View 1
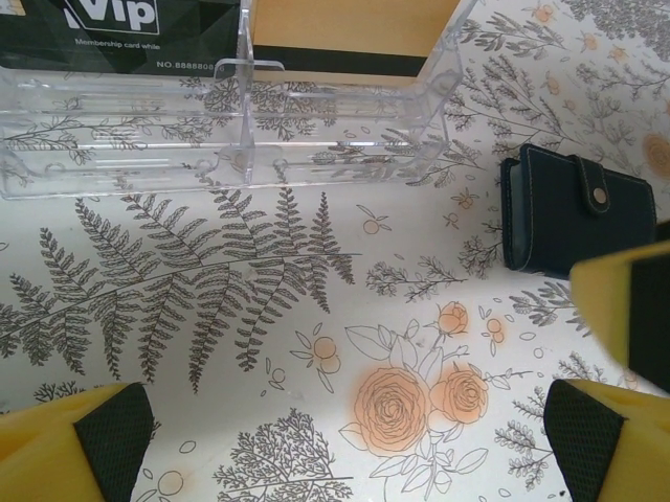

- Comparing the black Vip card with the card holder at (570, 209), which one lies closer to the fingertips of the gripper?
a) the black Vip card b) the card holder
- a
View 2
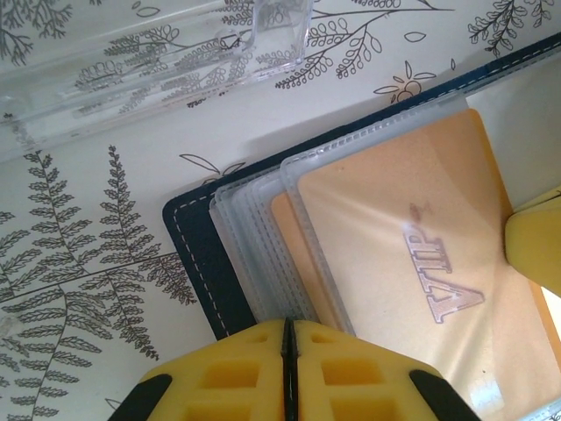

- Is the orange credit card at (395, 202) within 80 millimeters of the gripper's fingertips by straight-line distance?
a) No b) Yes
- b
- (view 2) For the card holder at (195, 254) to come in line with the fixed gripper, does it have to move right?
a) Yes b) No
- a
